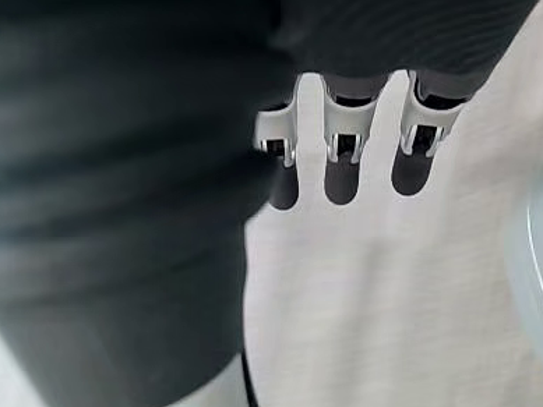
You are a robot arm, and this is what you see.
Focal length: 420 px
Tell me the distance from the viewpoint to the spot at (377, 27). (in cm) 7.8
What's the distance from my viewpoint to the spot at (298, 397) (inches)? 21.4
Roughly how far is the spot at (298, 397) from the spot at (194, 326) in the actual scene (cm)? 54.1
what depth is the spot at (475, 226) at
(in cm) 49.6
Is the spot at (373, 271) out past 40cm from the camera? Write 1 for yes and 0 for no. 1
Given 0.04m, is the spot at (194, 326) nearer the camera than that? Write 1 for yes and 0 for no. 0
